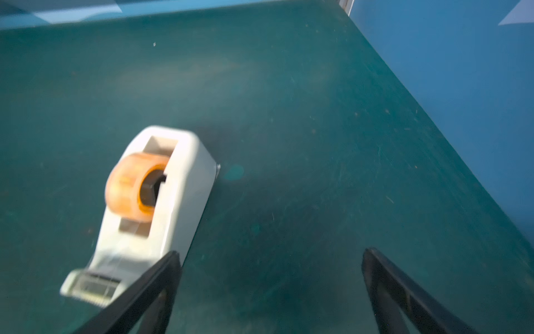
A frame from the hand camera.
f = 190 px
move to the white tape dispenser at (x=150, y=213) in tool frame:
left 7.8 cm, up 0.3 cm, forward 3.5 cm
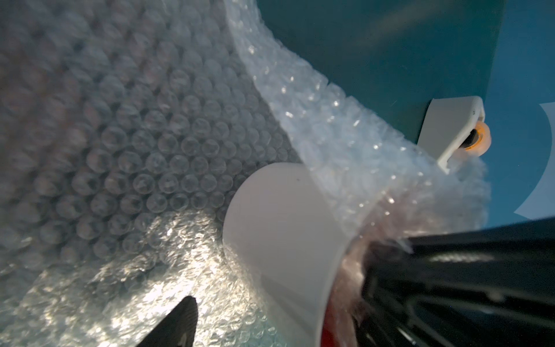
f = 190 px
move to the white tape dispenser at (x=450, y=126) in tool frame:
right 21.0 cm, up 3.7 cm, forward 17.1 cm
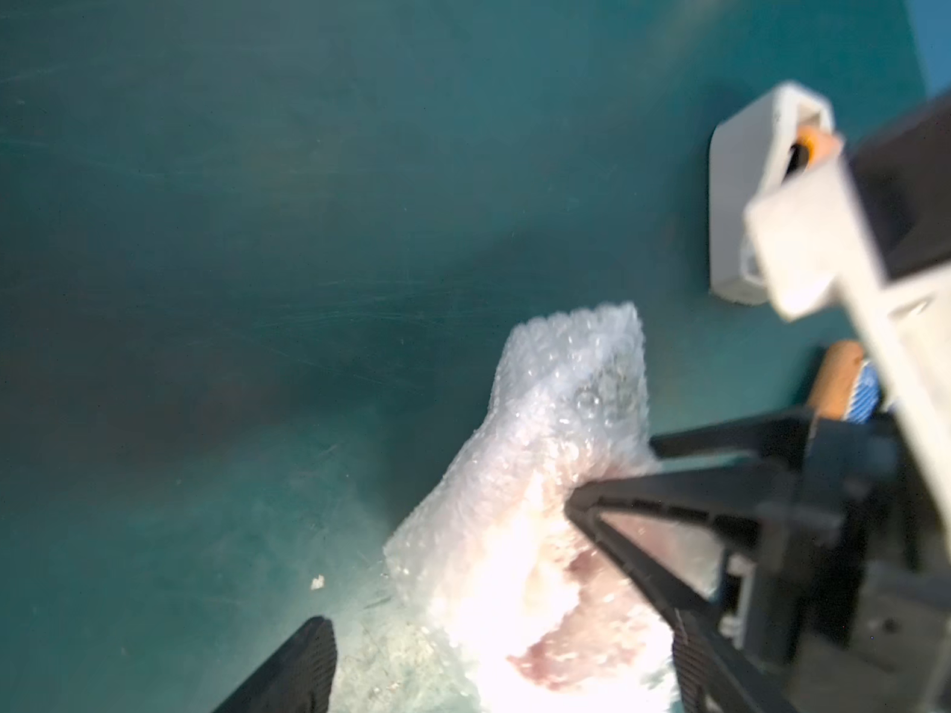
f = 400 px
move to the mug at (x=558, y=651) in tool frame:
right 2.0 cm, down 7.4 cm, forward 3.3 cm
